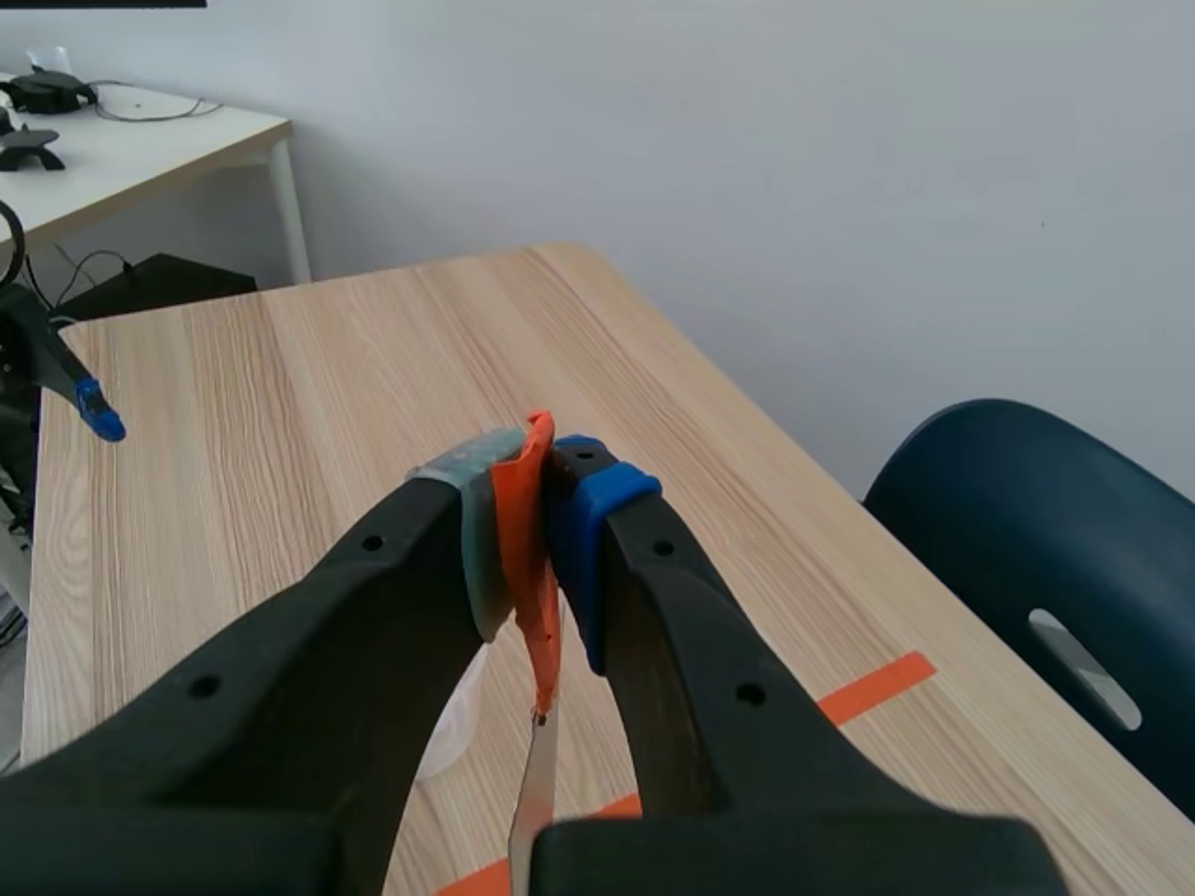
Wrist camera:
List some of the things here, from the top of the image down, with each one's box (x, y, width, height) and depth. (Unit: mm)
1. black electronic device: [0, 67, 99, 49]; 1142 mm
2. white desk: [0, 86, 312, 198]; 1029 mm
3. black electronic device: [52, 254, 206, 69]; 1291 mm
4. dark blue chair: [865, 399, 330, 420]; 592 mm
5. orange tape strip: [491, 411, 69, 306]; 111 mm
6. orange tape strip: [437, 651, 498, 245]; 485 mm

